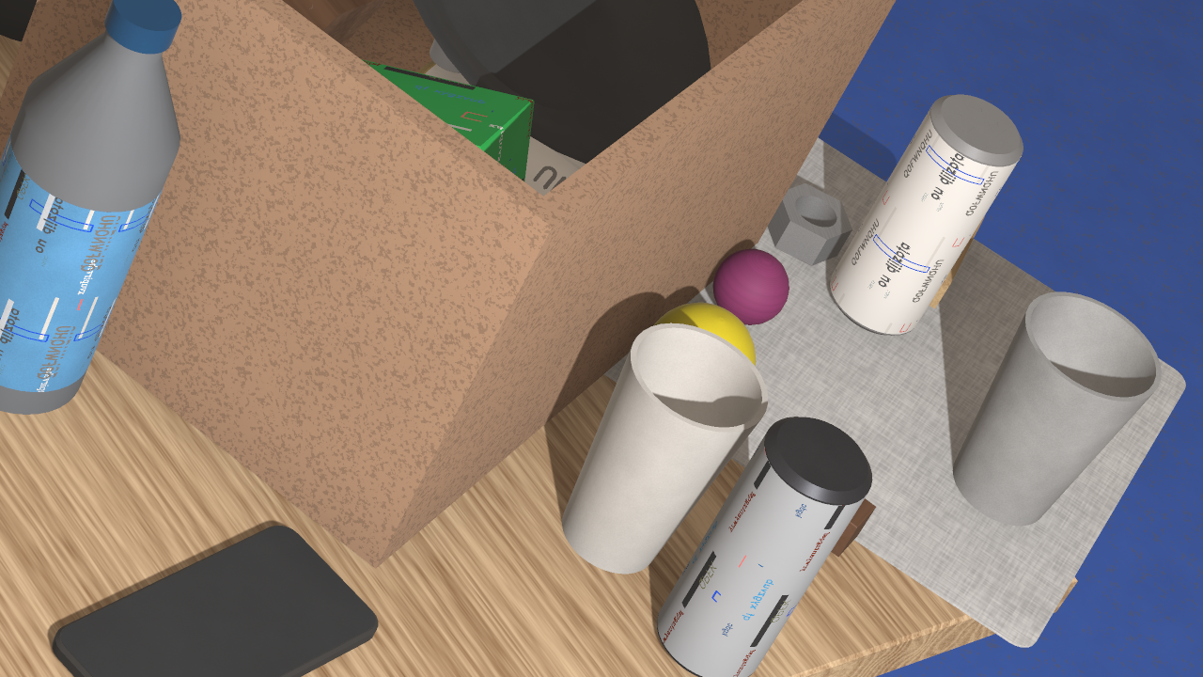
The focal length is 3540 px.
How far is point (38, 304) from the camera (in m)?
1.558
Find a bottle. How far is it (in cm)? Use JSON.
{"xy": [81, 199], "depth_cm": 151.8}
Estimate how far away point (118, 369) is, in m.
1.649
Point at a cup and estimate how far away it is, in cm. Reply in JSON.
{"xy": [1054, 405], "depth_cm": 175.7}
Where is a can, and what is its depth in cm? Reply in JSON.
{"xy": [764, 547], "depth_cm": 159.3}
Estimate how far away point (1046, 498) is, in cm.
180.8
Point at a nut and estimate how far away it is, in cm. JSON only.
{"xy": [809, 225], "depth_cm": 190.4}
